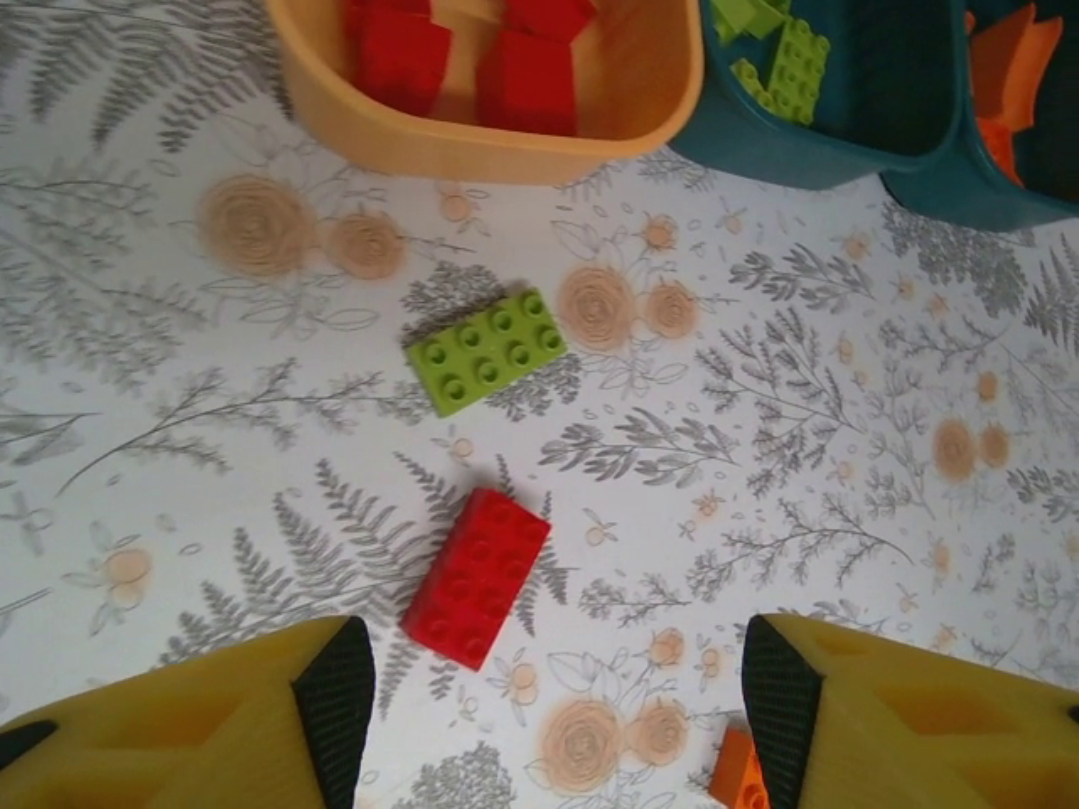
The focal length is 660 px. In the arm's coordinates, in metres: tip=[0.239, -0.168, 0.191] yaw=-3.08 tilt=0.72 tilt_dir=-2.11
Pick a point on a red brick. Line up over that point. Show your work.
Red brick: at (477, 578)
Where the gripper would land: (351, 548)
Error right in the picture ≈ 0.044 m
Error up in the picture ≈ -0.012 m
Picture right, in the arm's axes = (cos(yaw), sin(yaw)) = (cos(-3.08), sin(-3.08)) = (-0.998, -0.062)
Picture up, in the arm's axes = (-sin(yaw), cos(yaw)) = (0.062, -0.998)
Move = error right · picture right + error up · picture up = 0.044 · (-0.998, -0.062) + (-0.012) · (0.062, -0.998) = (-0.045, 0.009) m
New position = tip + move = (0.239, -0.168) + (-0.045, 0.009) = (0.194, -0.159) m
Length of the move = √((-0.045)² + 0.009²) = 0.046 m
Lined up already (within 0.02 m)? 0.046 ≥ 0.02, so no
